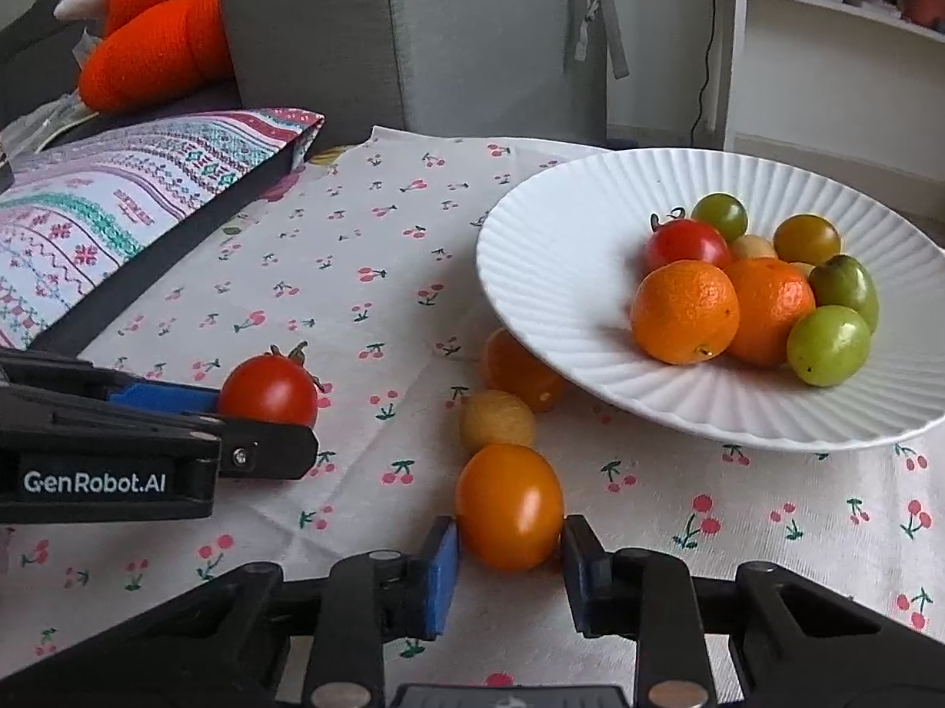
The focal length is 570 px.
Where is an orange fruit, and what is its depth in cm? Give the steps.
Location: (686, 310)
Edges: (674, 262), (694, 363)
Size in the image = sqrt((694 - 674)^2 + (363 - 262)^2) = 103 px
True size: about 3.5 cm
Distance = focal length * true size / size in the image = 570 * 3.5 / 103 = 19.4 cm
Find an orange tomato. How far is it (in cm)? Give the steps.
Location: (506, 497)
Edges: (509, 444), (509, 570)
Size in the image = 570 - 444 = 126 px
True size: about 3.5 cm
Distance = focal length * true size / size in the image = 570 * 3.5 / 126 = 15.8 cm
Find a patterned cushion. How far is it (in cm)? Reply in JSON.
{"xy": [126, 174], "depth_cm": 30.7}
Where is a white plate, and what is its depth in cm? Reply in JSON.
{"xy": [561, 244], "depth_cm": 24.3}
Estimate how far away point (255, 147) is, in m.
0.37
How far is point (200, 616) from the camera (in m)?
0.07
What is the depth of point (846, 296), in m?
0.18
